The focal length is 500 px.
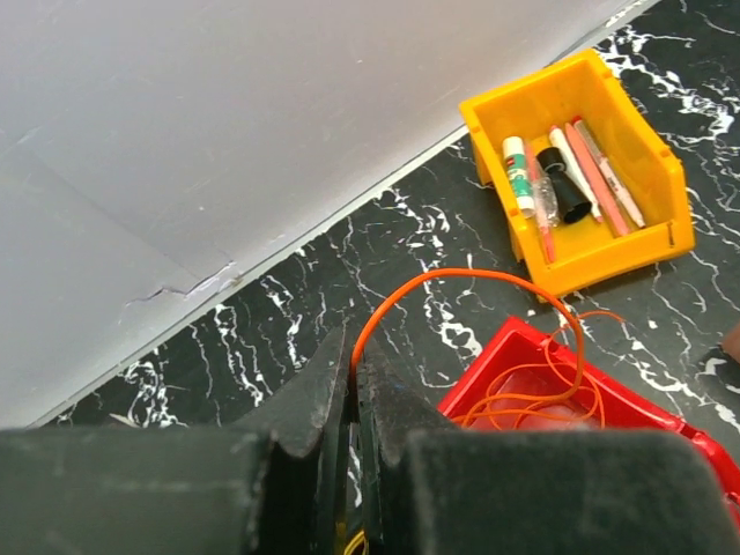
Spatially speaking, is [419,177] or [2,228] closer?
[2,228]

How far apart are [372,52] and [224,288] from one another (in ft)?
0.92

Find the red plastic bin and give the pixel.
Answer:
(675, 424)

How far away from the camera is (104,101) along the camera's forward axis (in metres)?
0.36

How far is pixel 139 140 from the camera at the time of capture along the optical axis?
1.282ft

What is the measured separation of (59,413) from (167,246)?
9.27 inches

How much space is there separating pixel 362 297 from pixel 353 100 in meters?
0.18

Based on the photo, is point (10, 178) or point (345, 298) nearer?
point (10, 178)

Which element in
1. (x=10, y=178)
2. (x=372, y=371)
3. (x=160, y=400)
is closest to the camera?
(x=372, y=371)

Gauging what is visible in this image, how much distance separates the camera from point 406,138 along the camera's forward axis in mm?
521

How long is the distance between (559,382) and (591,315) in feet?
0.30

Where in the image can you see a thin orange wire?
[457, 272]

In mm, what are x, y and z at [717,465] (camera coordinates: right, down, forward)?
(195, 106, 281)

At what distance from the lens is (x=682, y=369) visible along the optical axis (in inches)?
14.62

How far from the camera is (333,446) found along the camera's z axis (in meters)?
0.08

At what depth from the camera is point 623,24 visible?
20.28 inches

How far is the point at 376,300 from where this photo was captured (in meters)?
0.47

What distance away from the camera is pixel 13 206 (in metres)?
0.38

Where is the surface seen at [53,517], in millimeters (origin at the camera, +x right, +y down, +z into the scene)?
(-19, 15, 30)
